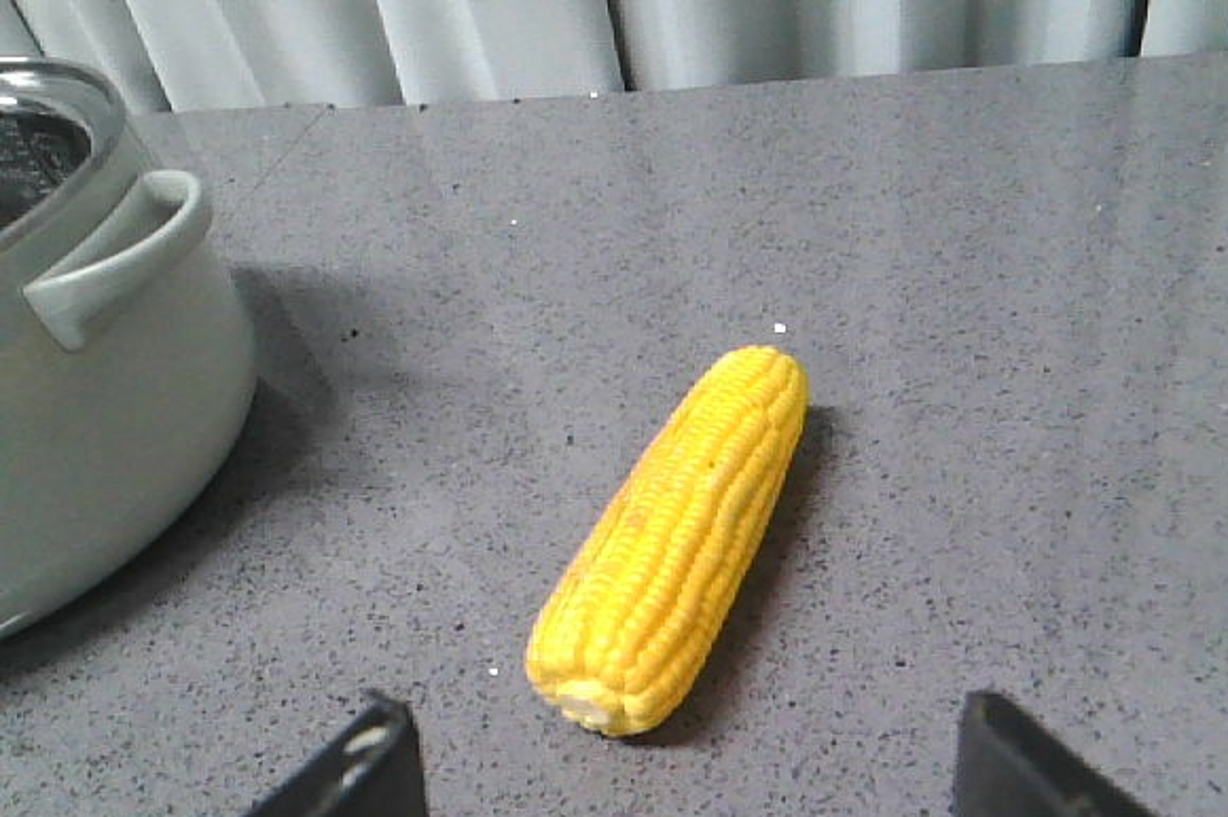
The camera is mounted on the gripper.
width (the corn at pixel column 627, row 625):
48 mm
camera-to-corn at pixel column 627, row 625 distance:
291 mm
